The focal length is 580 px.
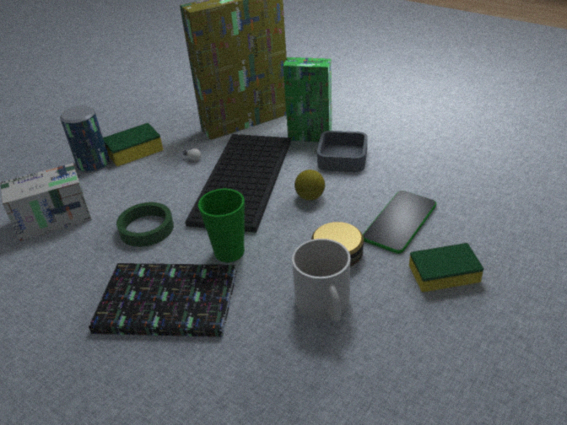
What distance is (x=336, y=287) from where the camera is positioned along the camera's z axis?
81.1cm

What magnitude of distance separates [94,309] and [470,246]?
1.992 ft

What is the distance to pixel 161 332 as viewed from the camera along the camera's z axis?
0.84 m

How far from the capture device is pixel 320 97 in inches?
45.85

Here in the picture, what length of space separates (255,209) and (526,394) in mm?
533

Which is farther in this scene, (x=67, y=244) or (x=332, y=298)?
(x=67, y=244)

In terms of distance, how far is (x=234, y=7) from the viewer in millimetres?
1130

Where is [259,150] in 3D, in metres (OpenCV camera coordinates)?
(-0.049, -0.127, 1.190)

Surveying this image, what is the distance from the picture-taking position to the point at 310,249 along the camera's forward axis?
864 millimetres

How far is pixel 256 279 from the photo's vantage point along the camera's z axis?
3.020ft

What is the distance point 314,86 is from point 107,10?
1.13 meters

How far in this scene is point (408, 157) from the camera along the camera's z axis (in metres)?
1.17

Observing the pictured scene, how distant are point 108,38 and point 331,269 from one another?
123.1 cm

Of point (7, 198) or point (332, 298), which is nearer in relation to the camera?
point (332, 298)

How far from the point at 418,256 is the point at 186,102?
0.76m

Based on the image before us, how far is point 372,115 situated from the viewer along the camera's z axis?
1307 millimetres

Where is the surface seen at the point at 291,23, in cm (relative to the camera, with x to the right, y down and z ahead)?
(2.5, -58.6, 178.6)

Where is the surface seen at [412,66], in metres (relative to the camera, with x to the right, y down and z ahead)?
(0.337, -0.383, 1.498)

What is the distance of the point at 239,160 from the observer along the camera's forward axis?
3.835 ft

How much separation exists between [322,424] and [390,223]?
0.40m
